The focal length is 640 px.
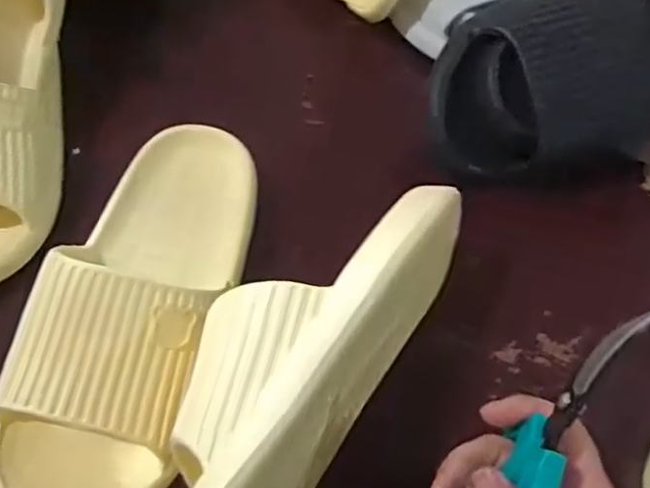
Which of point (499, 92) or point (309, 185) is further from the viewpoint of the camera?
point (309, 185)

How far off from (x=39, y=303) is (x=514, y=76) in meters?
0.320

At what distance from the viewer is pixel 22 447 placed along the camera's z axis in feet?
0.978

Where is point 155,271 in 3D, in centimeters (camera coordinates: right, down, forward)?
(-9.8, 1.6, 35.8)

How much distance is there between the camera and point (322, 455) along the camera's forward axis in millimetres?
320

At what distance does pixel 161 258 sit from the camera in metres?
0.364

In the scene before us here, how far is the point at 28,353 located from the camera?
288 millimetres

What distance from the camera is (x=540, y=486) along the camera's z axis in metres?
0.262

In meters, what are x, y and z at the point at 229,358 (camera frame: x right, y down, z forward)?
(-0.040, 0.047, 0.260)

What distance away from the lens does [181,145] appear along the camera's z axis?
1.300ft

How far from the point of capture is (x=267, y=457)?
23.5cm

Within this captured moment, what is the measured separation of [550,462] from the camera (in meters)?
0.266

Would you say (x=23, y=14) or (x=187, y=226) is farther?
(x=23, y=14)

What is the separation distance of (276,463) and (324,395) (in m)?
0.039

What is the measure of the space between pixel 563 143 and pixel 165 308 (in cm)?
30.6

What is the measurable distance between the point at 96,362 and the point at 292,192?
0.281 m

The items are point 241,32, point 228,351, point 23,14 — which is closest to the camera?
point 228,351

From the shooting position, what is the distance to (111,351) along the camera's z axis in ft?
0.960

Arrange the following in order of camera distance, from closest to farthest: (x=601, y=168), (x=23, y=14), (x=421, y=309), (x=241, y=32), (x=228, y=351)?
(x=228, y=351), (x=421, y=309), (x=23, y=14), (x=601, y=168), (x=241, y=32)

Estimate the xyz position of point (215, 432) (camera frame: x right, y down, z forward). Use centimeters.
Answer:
(-4.2, 7.2, 23.8)

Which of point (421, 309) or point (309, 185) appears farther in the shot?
point (309, 185)

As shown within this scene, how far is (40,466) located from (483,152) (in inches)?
12.92

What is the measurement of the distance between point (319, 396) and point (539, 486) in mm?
93
